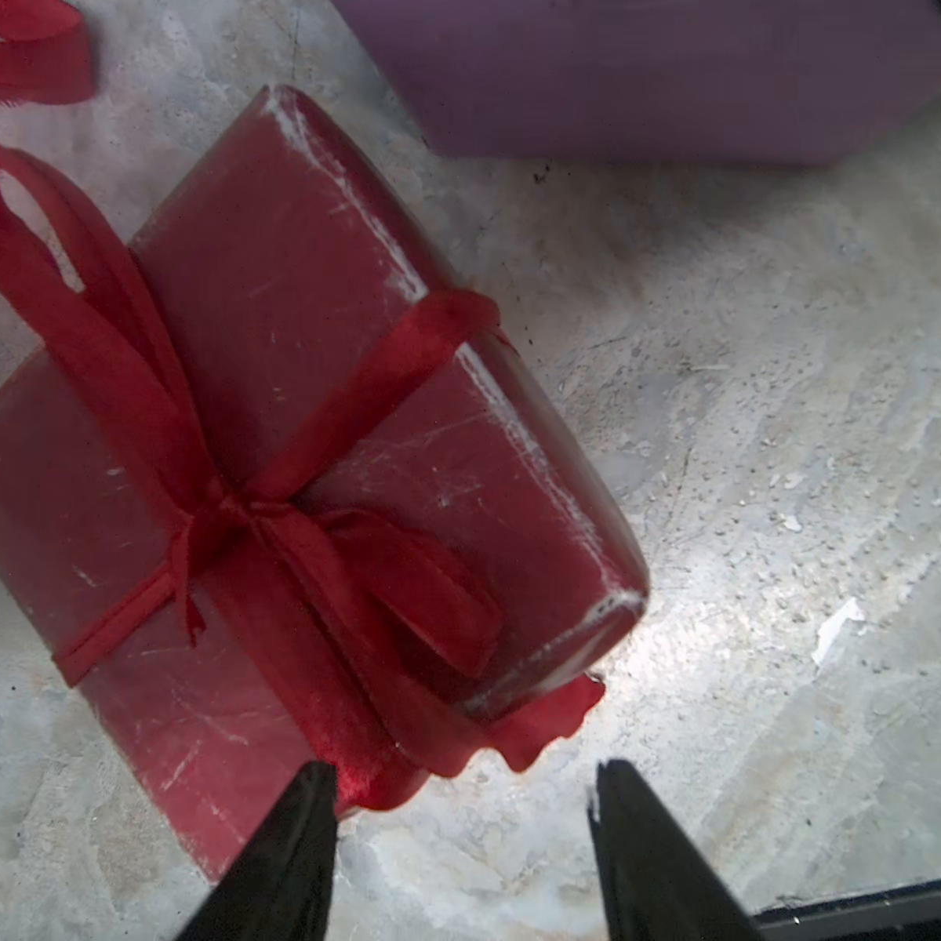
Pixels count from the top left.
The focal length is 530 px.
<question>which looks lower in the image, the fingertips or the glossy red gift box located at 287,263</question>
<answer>The fingertips</answer>
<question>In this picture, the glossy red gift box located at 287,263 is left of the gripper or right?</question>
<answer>Left</answer>
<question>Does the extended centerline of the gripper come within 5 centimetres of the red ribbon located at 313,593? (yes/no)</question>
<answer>Yes</answer>
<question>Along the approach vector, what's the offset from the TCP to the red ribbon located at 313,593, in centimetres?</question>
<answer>Approx. 3.2 centimetres</answer>
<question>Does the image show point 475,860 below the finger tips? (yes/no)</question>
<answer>Yes</answer>
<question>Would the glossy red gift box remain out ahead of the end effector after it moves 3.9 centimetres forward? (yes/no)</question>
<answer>Yes</answer>
